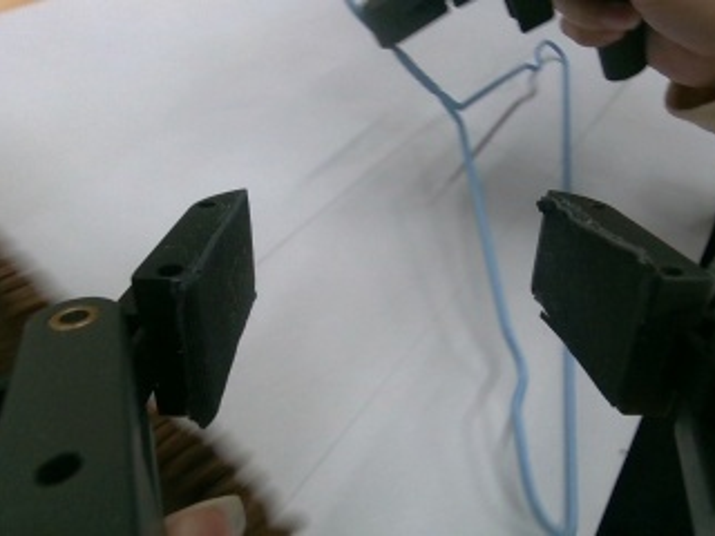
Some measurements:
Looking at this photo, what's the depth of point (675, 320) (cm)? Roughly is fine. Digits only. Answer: 8
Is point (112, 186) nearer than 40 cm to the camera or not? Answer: Yes.
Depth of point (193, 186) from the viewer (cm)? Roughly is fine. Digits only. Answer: 29
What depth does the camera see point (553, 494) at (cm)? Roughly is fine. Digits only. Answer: 21
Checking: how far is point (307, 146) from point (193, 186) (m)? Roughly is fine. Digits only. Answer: 0.08
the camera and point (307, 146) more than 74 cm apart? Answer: No.
